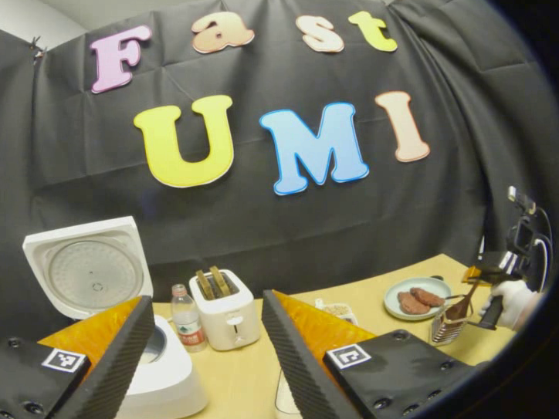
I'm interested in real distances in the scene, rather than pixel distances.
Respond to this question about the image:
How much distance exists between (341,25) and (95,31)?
1185mm

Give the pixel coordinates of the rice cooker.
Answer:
[165, 375]

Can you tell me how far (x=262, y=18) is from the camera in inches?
28.91

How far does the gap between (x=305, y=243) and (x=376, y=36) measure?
111.4 centimetres

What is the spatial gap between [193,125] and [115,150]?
31.5 cm

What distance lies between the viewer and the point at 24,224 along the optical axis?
1.821 feet

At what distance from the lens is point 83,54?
0.624 meters

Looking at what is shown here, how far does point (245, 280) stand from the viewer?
900mm

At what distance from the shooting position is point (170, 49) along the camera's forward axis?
714 millimetres

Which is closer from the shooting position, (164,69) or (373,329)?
(373,329)

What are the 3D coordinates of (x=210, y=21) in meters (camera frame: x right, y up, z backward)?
(-0.213, 0.883, -0.716)

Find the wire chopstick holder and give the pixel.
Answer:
(450, 327)

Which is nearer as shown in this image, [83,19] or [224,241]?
[224,241]

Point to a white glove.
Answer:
(516, 299)

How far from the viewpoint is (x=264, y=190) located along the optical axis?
851 millimetres

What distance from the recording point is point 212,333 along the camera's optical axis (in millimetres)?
532

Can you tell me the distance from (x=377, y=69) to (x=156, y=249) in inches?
48.58

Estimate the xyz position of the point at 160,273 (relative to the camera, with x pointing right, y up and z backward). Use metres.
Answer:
(-0.434, -0.291, -0.831)

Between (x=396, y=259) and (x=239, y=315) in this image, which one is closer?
(x=239, y=315)

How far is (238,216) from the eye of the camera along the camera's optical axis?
85.1 centimetres
